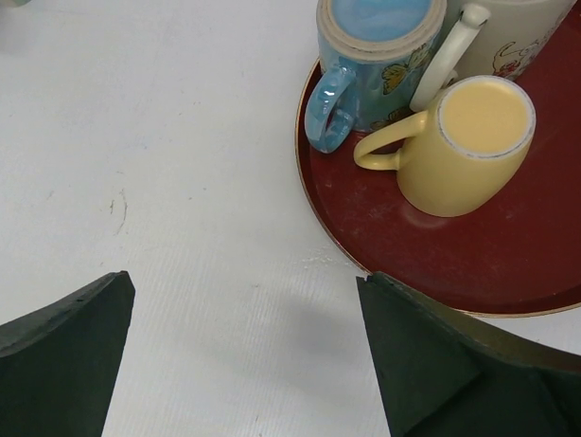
> To shift a digital zoom from framing the yellow mug at column 472, row 141 to framing the blue mug at column 371, row 56, which horizontal direction must the view pan in the image, right or left?
left
> With image x growing to the right, if the target is the blue mug at column 371, row 56 and the gripper is at the white mug at column 508, row 29, is the error (target x minus gripper x) positive or negative?
negative
> If this photo were cut into a left photo and a right photo, which one, left or right, would the yellow mug at column 472, row 141 mostly fit into?
right
